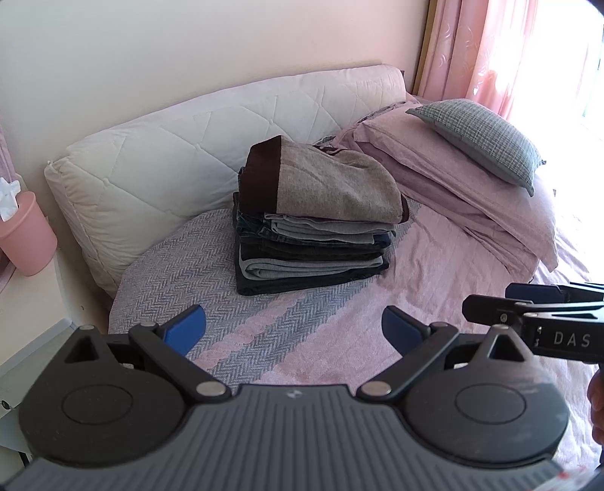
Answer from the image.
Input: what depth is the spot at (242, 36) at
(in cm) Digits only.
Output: 63
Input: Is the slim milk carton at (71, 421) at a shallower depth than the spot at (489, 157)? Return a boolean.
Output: can't see any slim milk carton
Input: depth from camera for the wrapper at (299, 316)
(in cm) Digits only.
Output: not in this picture
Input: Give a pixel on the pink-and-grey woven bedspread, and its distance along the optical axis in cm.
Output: (302, 340), 47 centimeters
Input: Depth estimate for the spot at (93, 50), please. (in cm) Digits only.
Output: 37
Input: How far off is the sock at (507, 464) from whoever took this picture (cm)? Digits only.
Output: not in view
